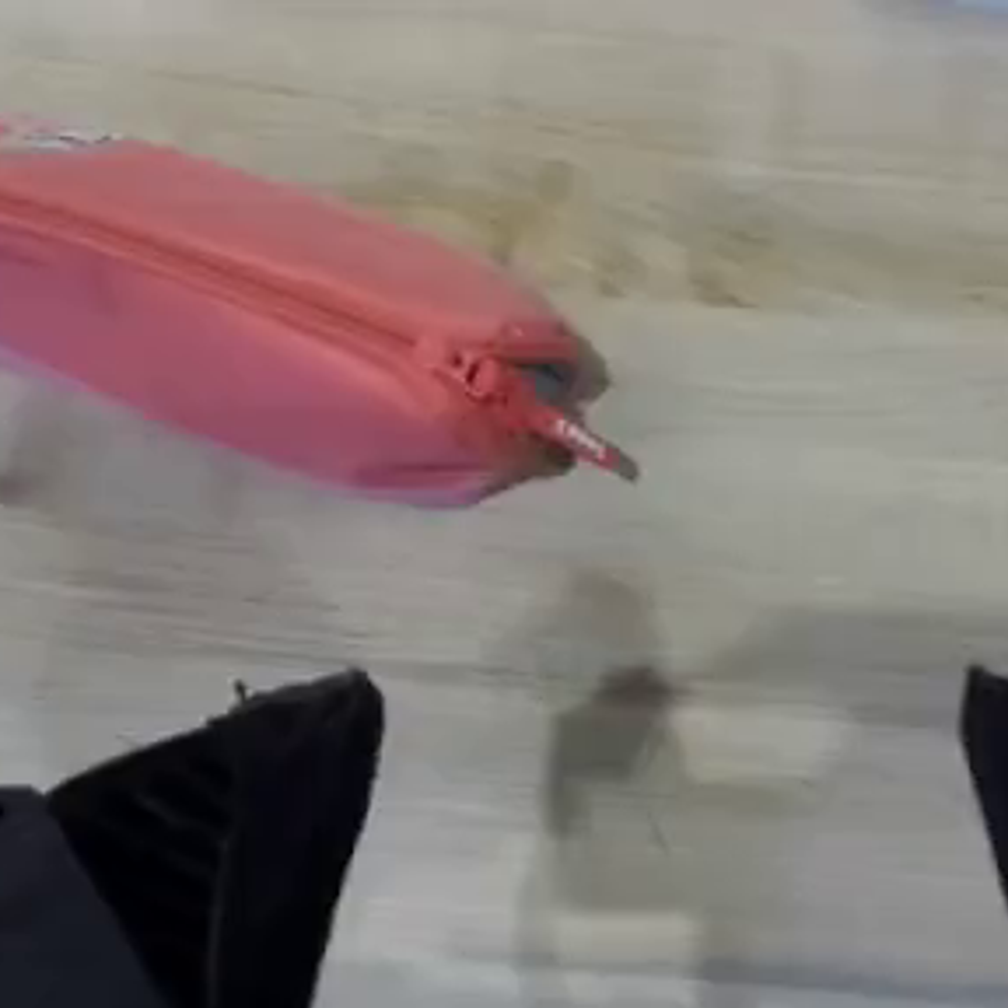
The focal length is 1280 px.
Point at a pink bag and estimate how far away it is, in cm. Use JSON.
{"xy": [285, 327], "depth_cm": 35.0}
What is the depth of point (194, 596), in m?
0.432
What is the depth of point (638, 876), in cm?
42.5
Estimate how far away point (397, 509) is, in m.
0.434
